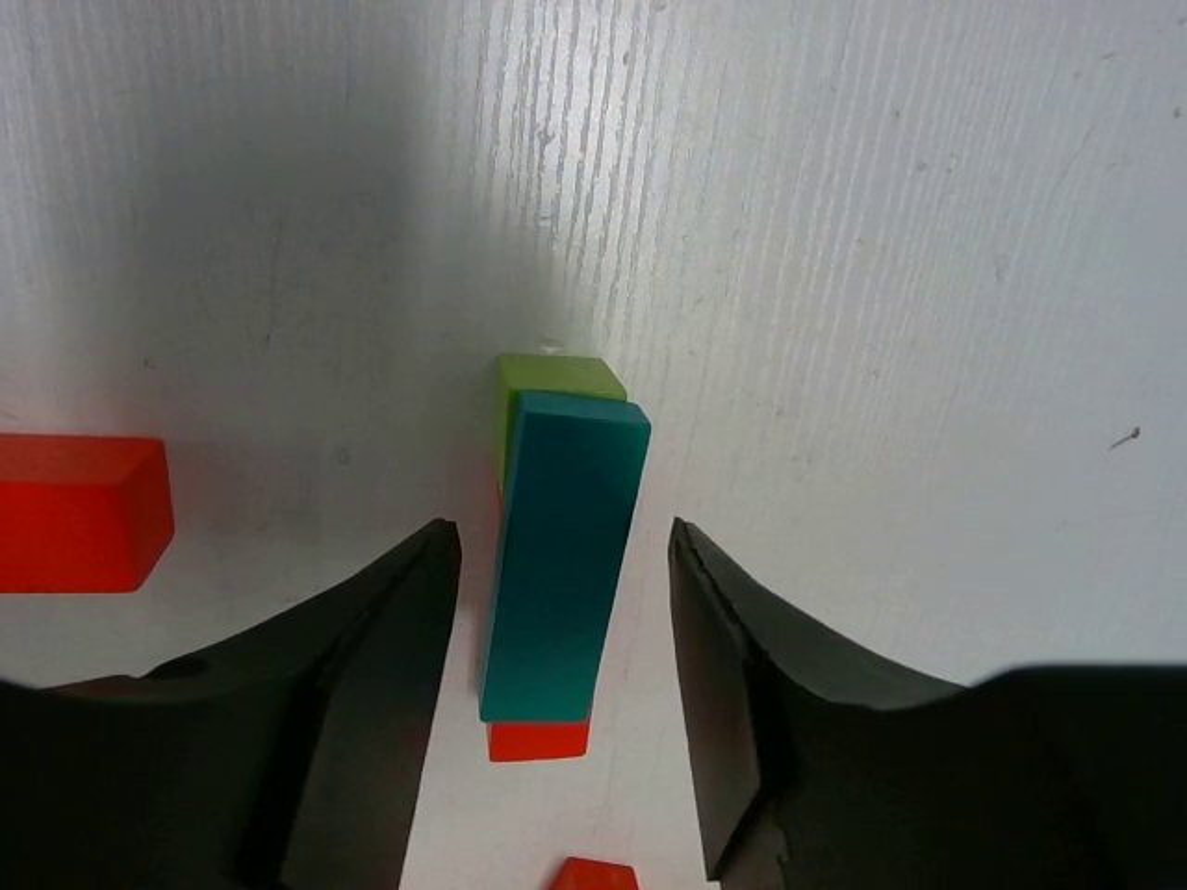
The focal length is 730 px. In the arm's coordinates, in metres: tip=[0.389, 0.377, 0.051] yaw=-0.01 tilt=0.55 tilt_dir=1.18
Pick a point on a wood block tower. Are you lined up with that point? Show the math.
Wood block tower: at (562, 557)
Going straight down, the gripper lands at: (563, 536)
Offset right in the image ≈ 0.000 m
Offset up in the image ≈ -0.003 m
Image right, in the arm's axes = (cos(yaw), sin(yaw)) = (cos(-0.01), sin(-0.01)) = (1.000, -0.010)
Image up, in the arm's axes = (-sin(yaw), cos(yaw)) = (0.010, 1.000)
Move = offset right · image right + offset up · image up = 0.000 · (1.000, -0.010) + (-0.003) · (0.010, 1.000) = (0.000, -0.003) m
New position = tip + move = (0.389, 0.377) + (0.000, -0.003) = (0.389, 0.374) m
Distance to move = √(0.000² + (-0.003)²) = 0.003 m
Lined up (within 0.02 m)? 0.003 < 0.02, so yes
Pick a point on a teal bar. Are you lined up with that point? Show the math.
Teal bar: at (566, 510)
Going straight down, the gripper lands at: (563, 536)
Offset right in the image ≈ 0.001 m
Offset up in the image ≈ 0.007 m
Image right, in the arm's axes = (cos(yaw), sin(yaw)) = (cos(-0.01), sin(-0.01)) = (1.000, -0.010)
Image up, in the arm's axes = (-sin(yaw), cos(yaw)) = (0.010, 1.000)
Move = offset right · image right + offset up · image up = 0.001 · (1.000, -0.010) + 0.007 · (0.010, 1.000) = (0.001, 0.007) m
New position = tip + move = (0.389, 0.377) + (0.001, 0.007) = (0.390, 0.384) m
Distance to move = √(0.001² + 0.007²) = 0.007 m
Lined up (within 0.02 m)? 0.007 < 0.02, so yes
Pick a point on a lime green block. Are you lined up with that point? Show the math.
Lime green block: at (548, 381)
Going straight down, the gripper lands at: (563, 536)
Offset right in the image ≈ 0.000 m
Offset up in the image ≈ 0.029 m
Image right, in the arm's axes = (cos(yaw), sin(yaw)) = (cos(-0.01), sin(-0.01)) = (1.000, -0.010)
Image up, in the arm's axes = (-sin(yaw), cos(yaw)) = (0.010, 1.000)
Move = offset right · image right + offset up · image up = 0.000 · (1.000, -0.010) + 0.029 · (0.010, 1.000) = (0.000, 0.029) m
New position = tip + move = (0.389, 0.377) + (0.000, 0.029) = (0.389, 0.406) m
Distance to move = √(0.000² + 0.029²) = 0.029 m
Lined up (within 0.02 m)? 0.029 ≥ 0.02, so no
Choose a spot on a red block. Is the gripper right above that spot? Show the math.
Red block: at (538, 740)
Going straight down, the gripper lands at: (563, 536)
Offset right in the image ≈ -0.004 m
Offset up in the image ≈ -0.064 m
Image right, in the arm's axes = (cos(yaw), sin(yaw)) = (cos(-0.01), sin(-0.01)) = (1.000, -0.010)
Image up, in the arm's axes = (-sin(yaw), cos(yaw)) = (0.010, 1.000)
Move = offset right · image right + offset up · image up = -0.004 · (1.000, -0.010) + (-0.064) · (0.010, 1.000) = (-0.005, -0.064) m
New position = tip + move = (0.389, 0.377) + (-0.005, -0.064) = (0.384, 0.313) m
Distance to move = √((-0.005)² + (-0.064)²) = 0.064 m
Lined up (within 0.02 m)? 0.064 ≥ 0.02, so no
